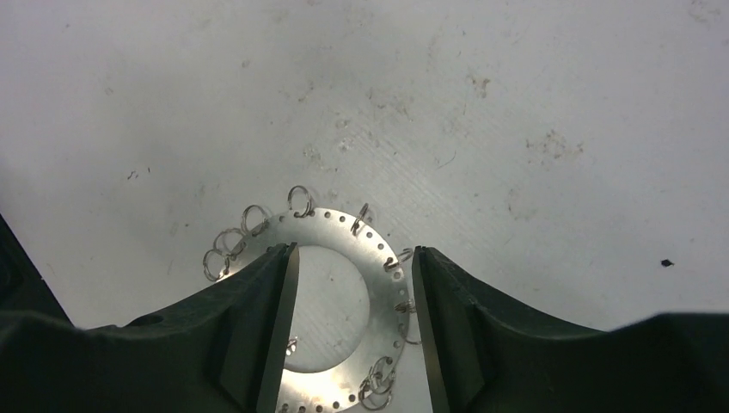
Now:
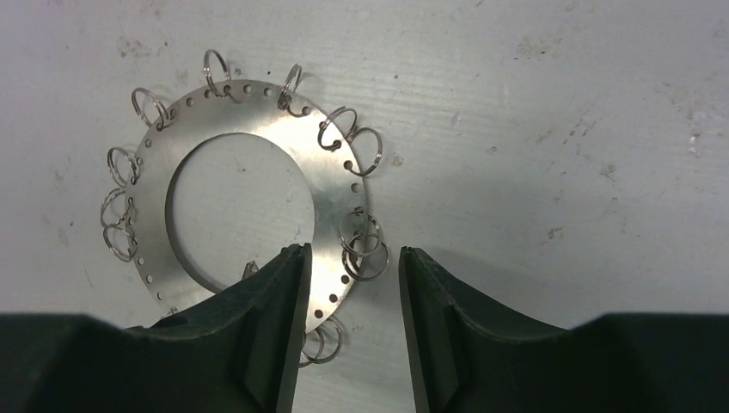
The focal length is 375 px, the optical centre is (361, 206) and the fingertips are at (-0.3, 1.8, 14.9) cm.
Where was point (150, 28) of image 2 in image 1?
[333, 153]
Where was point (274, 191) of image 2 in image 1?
[342, 307]
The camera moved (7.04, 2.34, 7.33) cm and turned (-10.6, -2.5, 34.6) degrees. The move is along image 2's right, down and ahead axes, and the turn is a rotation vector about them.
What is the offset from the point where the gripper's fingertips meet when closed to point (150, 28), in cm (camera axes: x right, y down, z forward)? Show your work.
Same point in image 1: (333, 153)
Lens distortion: small
Corrected for the turn = (333, 153) rotated by (10.6, 2.5, -34.6) degrees = (301, 106)
Disparity in x = 301 − 150 = 151 px
Pixels from centre = 301 − 361 = -60 px
Depth = (focal length × move right − pixels from centre × move ahead) ÷ disparity = (375 × 7.04 − (-60) × 7.33) ÷ 151 = (2640 − (-439.8)) ÷ 151 = 3079.8 ÷ 151 = 20.4 cm
Right of the camera ≈ -11.7 cm
Down from the camera ≈ -9.8 cm
From the fingertips = (right, down, depth) − fingertips = (-11.7, -9.8, 20.4) − (-0.3, 1.8, 14.9) = (-11.4, -11.6, 5.5) cm
Would closing now pinch that exact spot? no
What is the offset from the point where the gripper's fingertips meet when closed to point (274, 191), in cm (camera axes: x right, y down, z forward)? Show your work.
Same point in image 1: (342, 307)
Lens distortion: small
Corrected for the turn = (342, 307) rotated by (10.6, 2.5, -34.6) degrees = (397, 228)
Disparity in x = 397 − 274 = 123 px
Pixels from centre = 397 − 361 = 36 px
Depth = (focal length × move right − pixels from centre × move ahead) ÷ disparity = (375 × 7.04 − 36 × 7.33) ÷ 123 = (2640 − 263.88) ÷ 123 = 2376.12 ÷ 123 = 19.3 cm
Right of the camera = (x − centre x) × depth ÷ focal length = (274 − 361) × 19.3 ÷ 375 = -4.5 cm
Down from the camera = (y − centre y) × depth ÷ focal length = (191 − 206) × 19.3 ÷ 375 = -0.8 cm
From the fingertips = (right, down, depth) − fingertips = (-4.5, -0.8, 19.3) − (-0.3, 1.8, 14.9) = (-4.2, -2.6, 4.4) cm
Would closing now pinch that exact spot? no
